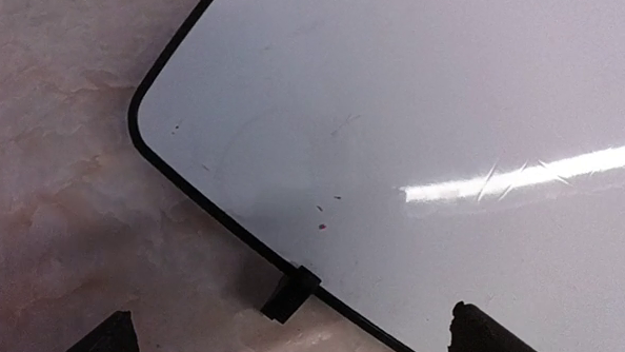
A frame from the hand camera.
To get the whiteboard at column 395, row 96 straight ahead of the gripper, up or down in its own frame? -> Up.
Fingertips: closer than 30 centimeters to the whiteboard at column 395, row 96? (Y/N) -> Y.
